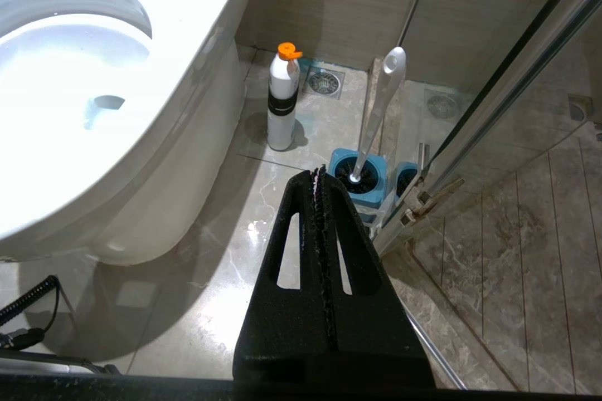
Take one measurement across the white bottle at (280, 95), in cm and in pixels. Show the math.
Physical span ≈ 5.6 cm
Edge pixels: (268, 94), (297, 97)
Span in pixels = sqrt((297 - 268)^2 + (97 - 94)^2) = 29 px
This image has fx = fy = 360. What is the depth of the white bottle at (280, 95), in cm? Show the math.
Depth = focal length * physical span / span in pixels = 360 * 5.6 / 29 = 69.5 cm
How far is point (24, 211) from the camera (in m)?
0.328
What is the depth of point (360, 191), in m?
0.616
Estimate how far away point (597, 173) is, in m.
0.828
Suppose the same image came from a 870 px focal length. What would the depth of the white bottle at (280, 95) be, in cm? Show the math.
Depth = focal length * physical span / span in pixels = 870 * 5.6 / 29 = 168.0 cm
